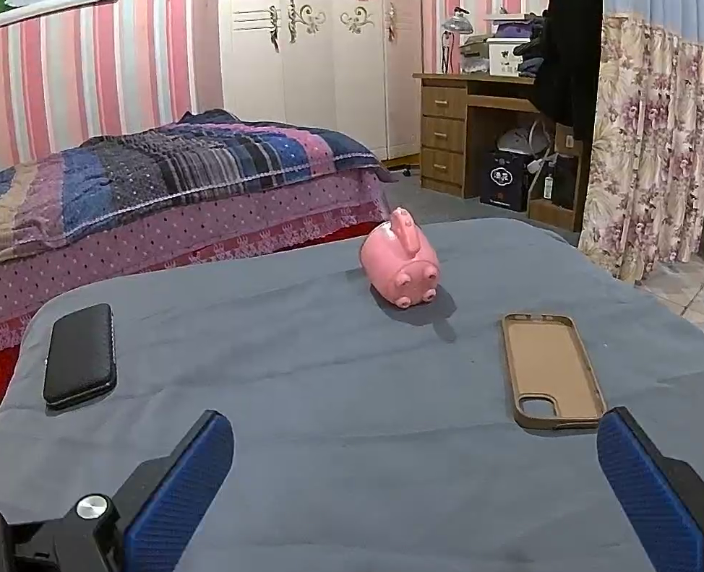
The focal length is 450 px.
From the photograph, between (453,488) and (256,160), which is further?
(256,160)

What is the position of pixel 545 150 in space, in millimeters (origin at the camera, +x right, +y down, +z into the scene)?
(1020, -738, 2164)

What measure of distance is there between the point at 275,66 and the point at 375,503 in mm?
2745

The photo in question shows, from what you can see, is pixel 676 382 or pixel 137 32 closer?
pixel 676 382

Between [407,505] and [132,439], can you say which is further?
[132,439]

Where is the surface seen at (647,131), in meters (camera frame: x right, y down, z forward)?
(0.899, -0.491, 1.107)

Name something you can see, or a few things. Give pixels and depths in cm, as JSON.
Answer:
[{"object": "bed", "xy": [109, 206], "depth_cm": 106.6}, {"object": "grey-clothed table", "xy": [340, 480], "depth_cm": 27.6}, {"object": "brown phone case", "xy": [551, 370], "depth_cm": 34.9}, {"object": "black case", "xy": [79, 355], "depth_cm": 38.9}, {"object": "pink pig toy", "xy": [400, 267], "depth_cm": 44.3}]

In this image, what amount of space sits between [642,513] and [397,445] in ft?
0.78

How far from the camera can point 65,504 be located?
249 mm

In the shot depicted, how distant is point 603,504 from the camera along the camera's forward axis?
0.745ft

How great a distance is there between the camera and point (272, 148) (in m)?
1.33

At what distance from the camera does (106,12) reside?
222.9cm

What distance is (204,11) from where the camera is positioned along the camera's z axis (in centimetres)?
239.2

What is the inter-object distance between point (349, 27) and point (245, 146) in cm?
190.4

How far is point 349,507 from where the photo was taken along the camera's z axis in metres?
0.26

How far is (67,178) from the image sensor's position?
1275mm

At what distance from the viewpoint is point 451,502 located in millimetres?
250

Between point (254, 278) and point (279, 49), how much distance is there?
245.3 centimetres
